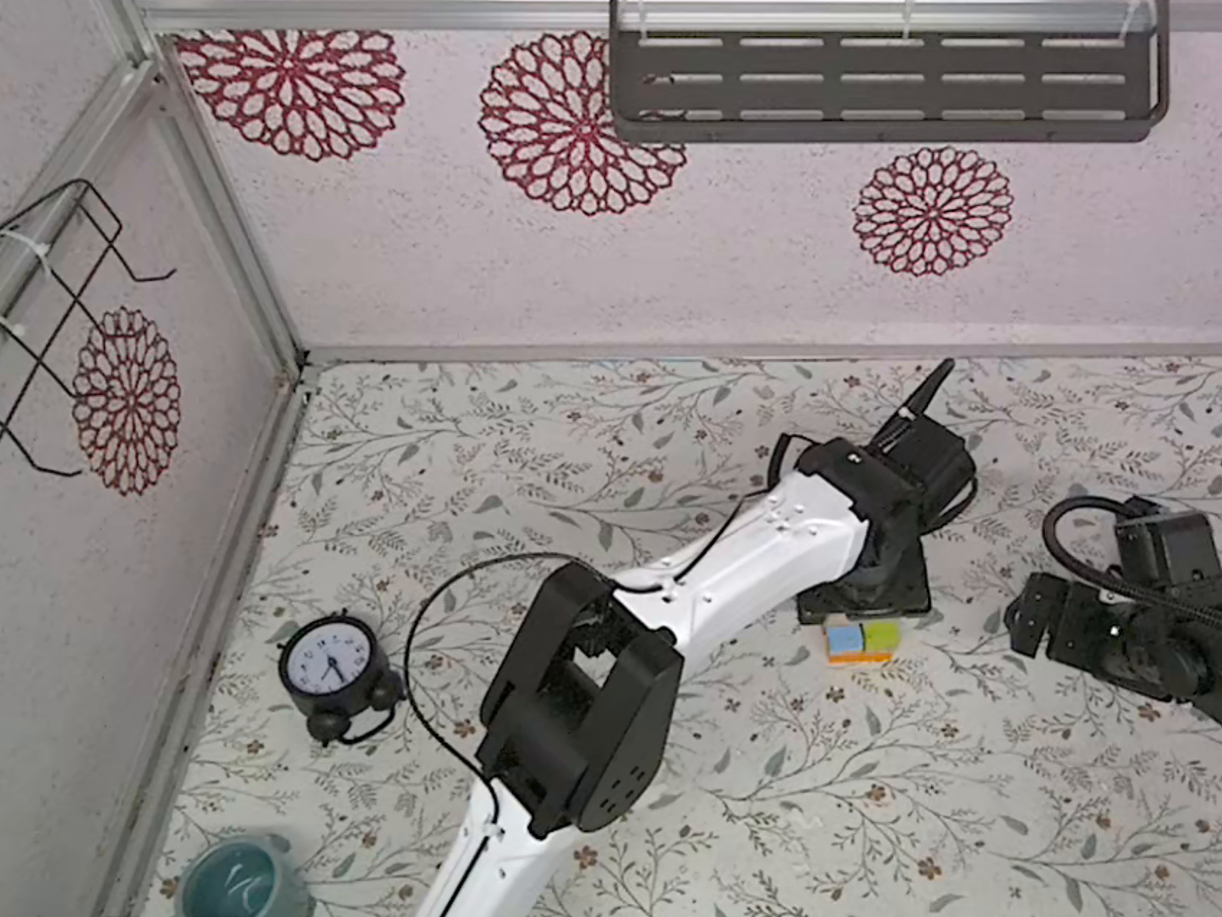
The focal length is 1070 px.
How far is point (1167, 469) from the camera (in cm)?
113.4
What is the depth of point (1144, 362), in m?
1.24
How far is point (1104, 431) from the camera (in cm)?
117.6
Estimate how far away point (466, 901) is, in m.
0.61
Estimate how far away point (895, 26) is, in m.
0.96
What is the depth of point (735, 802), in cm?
90.4
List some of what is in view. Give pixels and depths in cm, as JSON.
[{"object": "teal ceramic cup", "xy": [237, 893], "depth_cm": 84.1}]
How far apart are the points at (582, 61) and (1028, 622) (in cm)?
64.6
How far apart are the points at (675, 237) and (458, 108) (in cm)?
25.6
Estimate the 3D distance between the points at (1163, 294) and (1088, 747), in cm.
56.5
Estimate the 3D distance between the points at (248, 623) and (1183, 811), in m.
0.86
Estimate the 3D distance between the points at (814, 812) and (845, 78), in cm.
63.9
